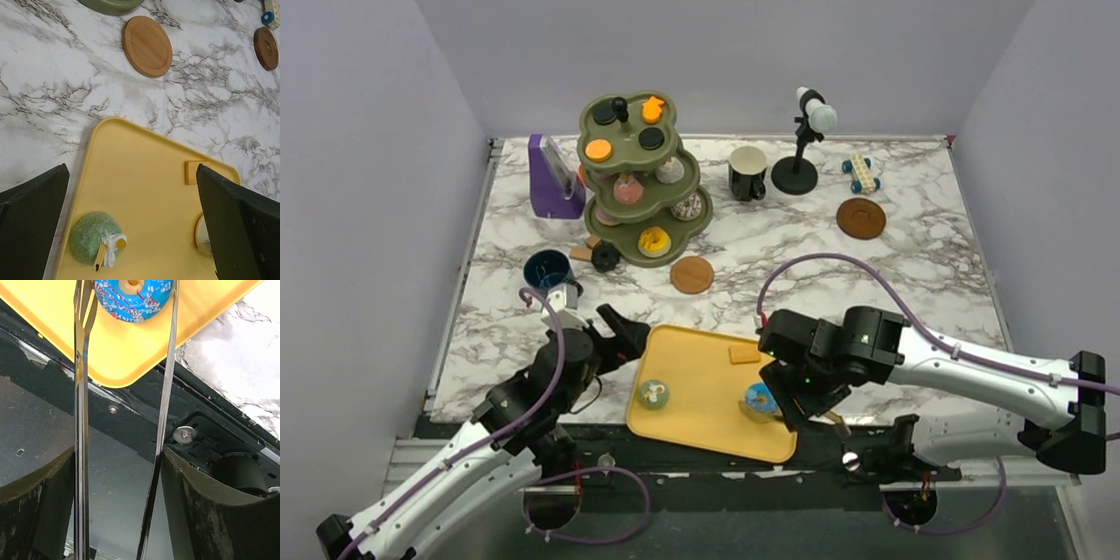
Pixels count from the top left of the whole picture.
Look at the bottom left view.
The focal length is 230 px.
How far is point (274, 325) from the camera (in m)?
0.206
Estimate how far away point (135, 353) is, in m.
0.241
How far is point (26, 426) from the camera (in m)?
0.341
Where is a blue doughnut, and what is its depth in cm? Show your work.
Pixel: (133, 298)
Endpoints: (99, 301), (166, 301)
Size in pixels = 166 - 99 = 67 px
Physical size ≈ 5.3 cm
Distance from the camera = focal length · physical size / size in pixels = 230 · 5.3 / 67 = 18.2 cm
